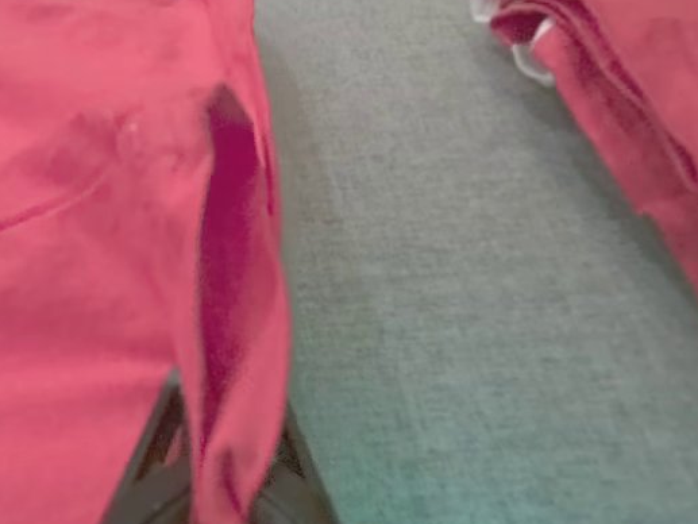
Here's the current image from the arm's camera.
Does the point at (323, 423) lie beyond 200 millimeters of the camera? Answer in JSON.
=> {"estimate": false}
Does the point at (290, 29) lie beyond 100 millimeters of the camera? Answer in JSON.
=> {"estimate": true}
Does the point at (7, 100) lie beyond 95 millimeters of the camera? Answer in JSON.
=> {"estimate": true}
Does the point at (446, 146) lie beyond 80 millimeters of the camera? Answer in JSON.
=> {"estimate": true}
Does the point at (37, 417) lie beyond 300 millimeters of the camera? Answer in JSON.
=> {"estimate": false}
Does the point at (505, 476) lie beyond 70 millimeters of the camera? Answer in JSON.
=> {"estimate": true}
